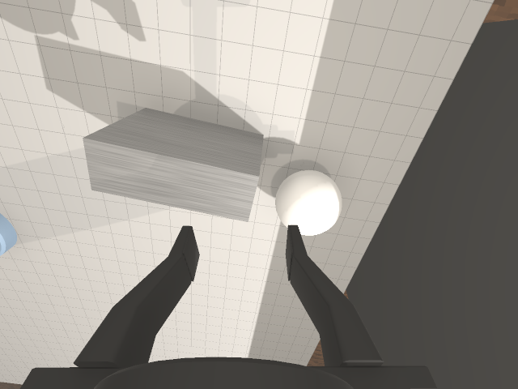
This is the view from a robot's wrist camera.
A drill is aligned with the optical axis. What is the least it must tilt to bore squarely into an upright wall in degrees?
59
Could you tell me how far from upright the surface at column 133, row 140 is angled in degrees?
0
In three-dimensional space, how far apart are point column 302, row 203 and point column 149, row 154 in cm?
13.0
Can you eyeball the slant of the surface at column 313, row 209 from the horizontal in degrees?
23
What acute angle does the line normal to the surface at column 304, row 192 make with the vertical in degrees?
51
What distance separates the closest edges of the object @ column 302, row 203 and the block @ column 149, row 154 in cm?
2.6
